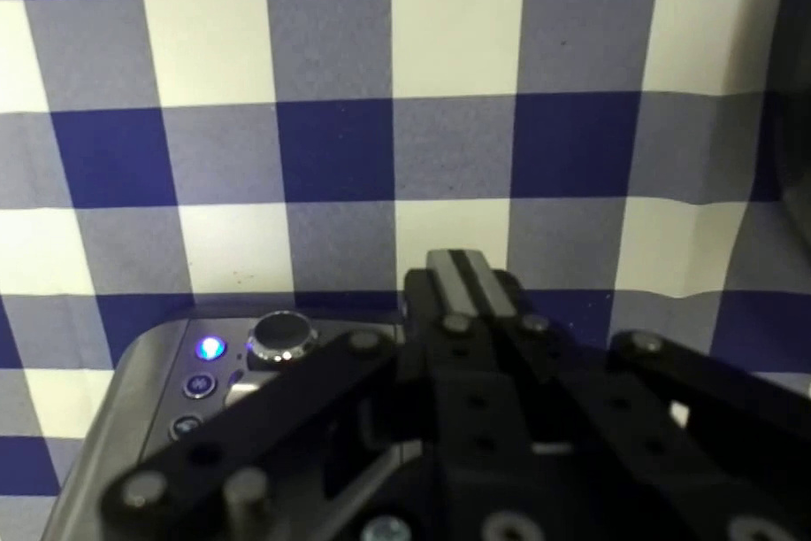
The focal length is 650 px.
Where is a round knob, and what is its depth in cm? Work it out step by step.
Pixel: (285, 336)
Edge pixels: (247, 347), (312, 327)
Apparent size = sqrt((312 - 247)**2 + (347 - 327)**2) = 68 px
Actual size ~ 2.3 cm
Distance from the camera = focal length * actual size / apparent size = 650 * 2.3 / 68 = 22.0 cm
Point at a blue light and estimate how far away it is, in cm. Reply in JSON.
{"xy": [210, 347], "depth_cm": 23.6}
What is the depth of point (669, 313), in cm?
25.9
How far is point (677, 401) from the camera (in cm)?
11.2
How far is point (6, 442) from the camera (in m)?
0.322
